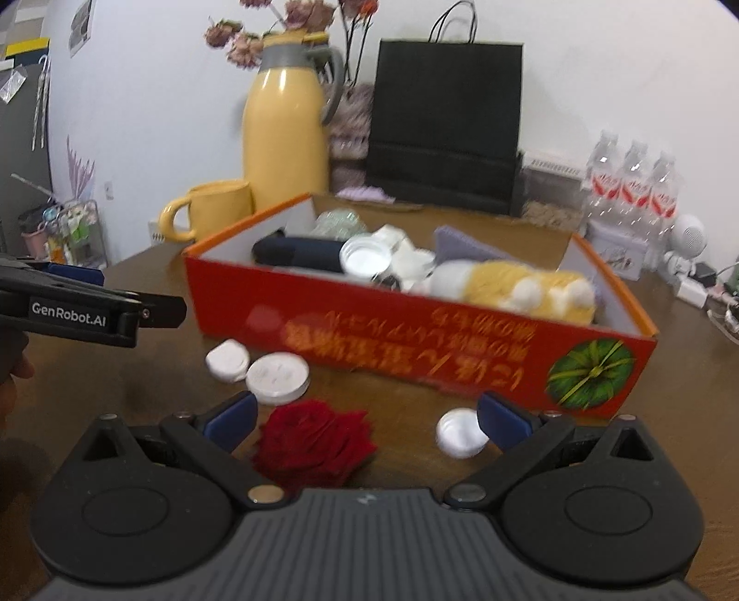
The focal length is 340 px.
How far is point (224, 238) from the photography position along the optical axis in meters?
0.262

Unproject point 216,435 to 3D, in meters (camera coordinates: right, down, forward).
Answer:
(-0.046, 0.039, 0.094)

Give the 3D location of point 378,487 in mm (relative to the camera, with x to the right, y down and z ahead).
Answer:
(5, 88, 155)

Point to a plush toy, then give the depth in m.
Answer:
(513, 289), 0.180 m

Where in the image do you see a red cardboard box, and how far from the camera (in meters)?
(416,342), 0.198 meters

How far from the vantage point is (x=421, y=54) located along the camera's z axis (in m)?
0.444

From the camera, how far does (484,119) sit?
0.448 meters

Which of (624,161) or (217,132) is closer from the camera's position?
(624,161)

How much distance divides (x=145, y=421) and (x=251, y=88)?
47.7 cm

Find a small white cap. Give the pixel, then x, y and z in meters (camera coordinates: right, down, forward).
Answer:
(462,432), at (0.052, 0.068, 0.175)

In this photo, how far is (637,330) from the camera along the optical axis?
17.5 cm

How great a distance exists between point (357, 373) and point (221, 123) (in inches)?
34.41

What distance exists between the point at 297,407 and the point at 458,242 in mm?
174

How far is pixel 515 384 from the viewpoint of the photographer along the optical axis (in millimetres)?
193

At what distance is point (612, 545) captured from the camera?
34 millimetres

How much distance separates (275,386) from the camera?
0.665 ft

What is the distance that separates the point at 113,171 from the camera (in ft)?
3.619

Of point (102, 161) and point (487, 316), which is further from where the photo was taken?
point (102, 161)

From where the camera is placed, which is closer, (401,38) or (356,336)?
(356,336)

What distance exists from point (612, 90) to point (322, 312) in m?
0.631
